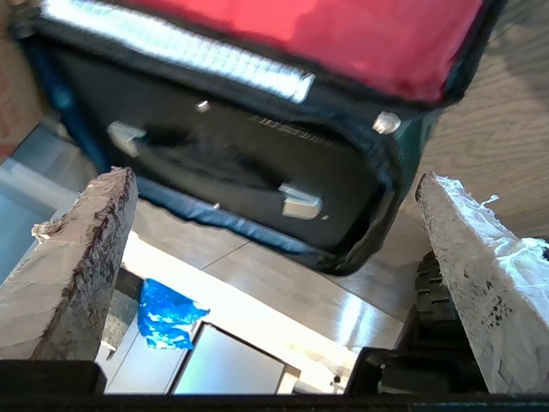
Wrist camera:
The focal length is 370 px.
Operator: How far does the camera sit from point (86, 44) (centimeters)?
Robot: 21.5
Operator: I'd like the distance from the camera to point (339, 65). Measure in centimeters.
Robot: 19.5
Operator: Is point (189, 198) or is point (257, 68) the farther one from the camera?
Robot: point (189, 198)
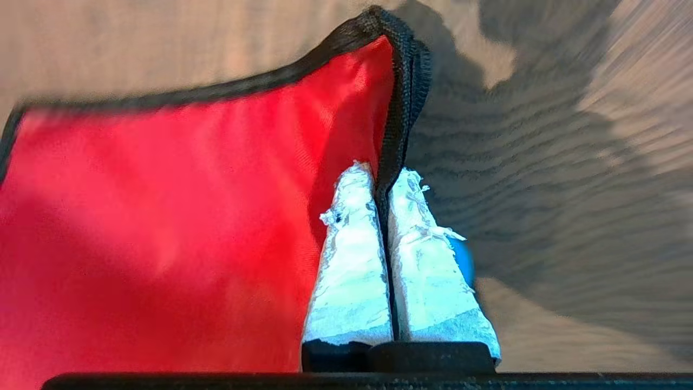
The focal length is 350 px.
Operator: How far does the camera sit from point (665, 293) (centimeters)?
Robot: 19.9
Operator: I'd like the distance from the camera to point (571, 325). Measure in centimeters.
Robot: 23.3
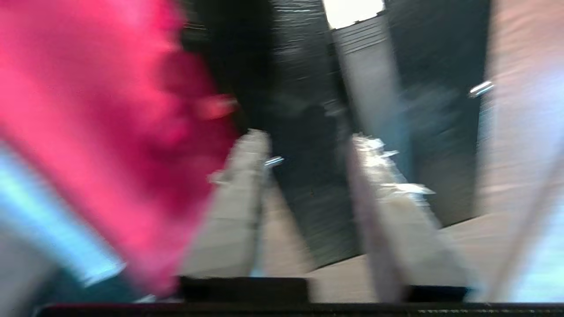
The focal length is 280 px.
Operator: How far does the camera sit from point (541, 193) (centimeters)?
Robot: 44.7
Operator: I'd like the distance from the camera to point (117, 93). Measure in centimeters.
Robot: 24.3
